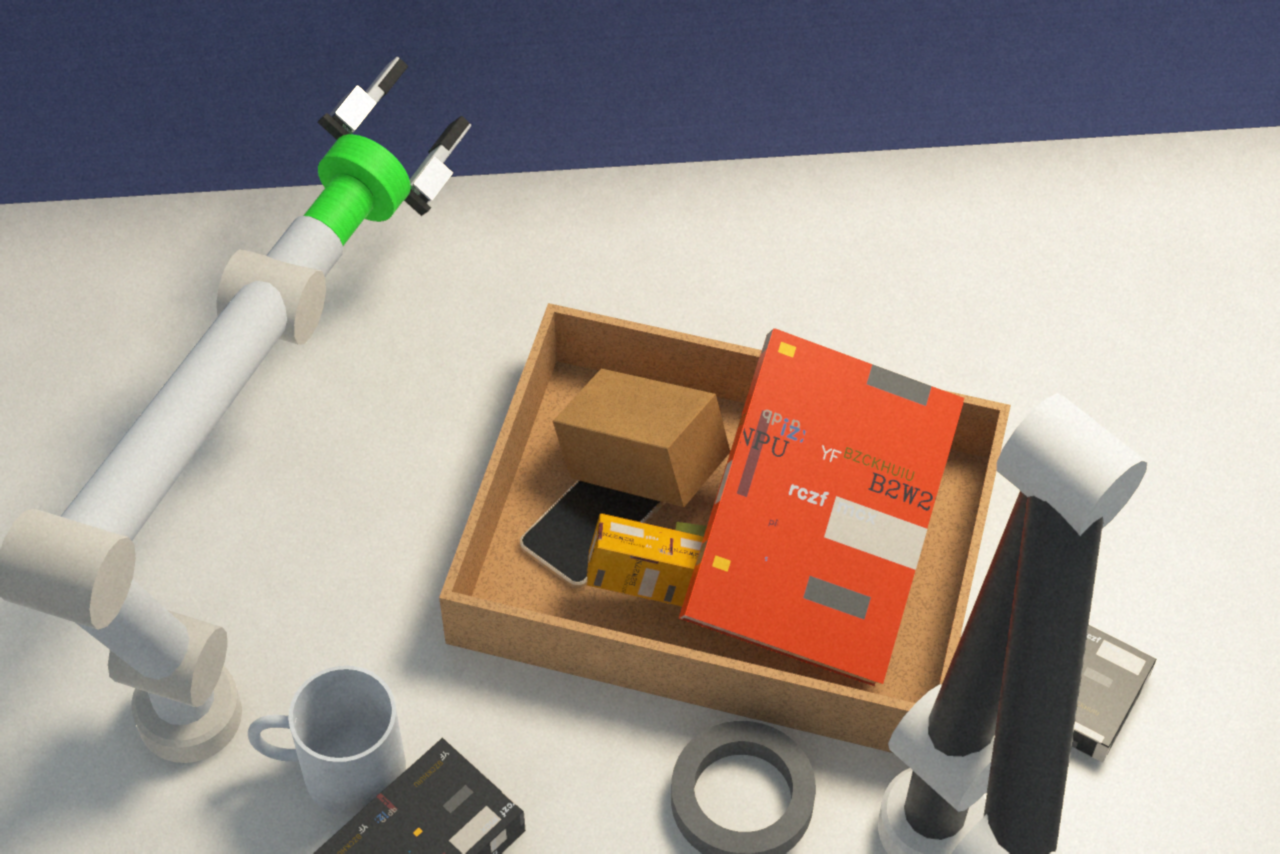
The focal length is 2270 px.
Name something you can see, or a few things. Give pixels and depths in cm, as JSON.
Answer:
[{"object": "book", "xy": [823, 508], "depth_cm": 178.7}]

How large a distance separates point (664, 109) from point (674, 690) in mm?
563

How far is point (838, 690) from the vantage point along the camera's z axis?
1.73 metres

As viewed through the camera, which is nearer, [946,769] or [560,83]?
[946,769]

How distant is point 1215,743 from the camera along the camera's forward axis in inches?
70.49

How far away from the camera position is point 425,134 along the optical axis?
2.06 metres

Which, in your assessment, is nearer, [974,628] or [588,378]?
[974,628]

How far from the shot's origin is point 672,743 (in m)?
1.79

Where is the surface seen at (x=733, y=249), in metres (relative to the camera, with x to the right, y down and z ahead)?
(0.085, -0.162, 2.067)

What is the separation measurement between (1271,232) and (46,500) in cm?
111.8

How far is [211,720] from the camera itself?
5.771 ft

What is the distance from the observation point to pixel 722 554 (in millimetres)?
1763

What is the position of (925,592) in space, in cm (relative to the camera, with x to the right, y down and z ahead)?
(23.4, 13.6, 186.3)

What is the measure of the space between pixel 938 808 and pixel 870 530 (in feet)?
0.78

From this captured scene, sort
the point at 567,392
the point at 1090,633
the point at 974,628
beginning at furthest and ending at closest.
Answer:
the point at 567,392 → the point at 1090,633 → the point at 974,628

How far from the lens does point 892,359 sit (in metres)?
2.00

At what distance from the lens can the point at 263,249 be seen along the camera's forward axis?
6.775ft

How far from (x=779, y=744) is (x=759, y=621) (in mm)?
97
